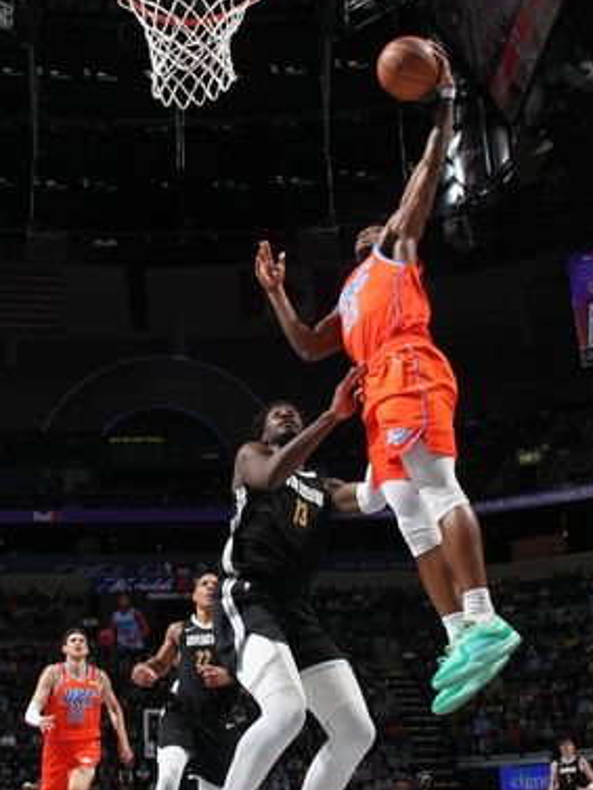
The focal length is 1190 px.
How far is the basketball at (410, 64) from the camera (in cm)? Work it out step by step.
Endpoints: (375, 68), (444, 68)
Real span ~ 29.8 cm
Apparent span = 444 - 375 = 69 px
Depth = focal length * real span / apparent span = 1190 * 29.8 / 69 = 513.9 cm
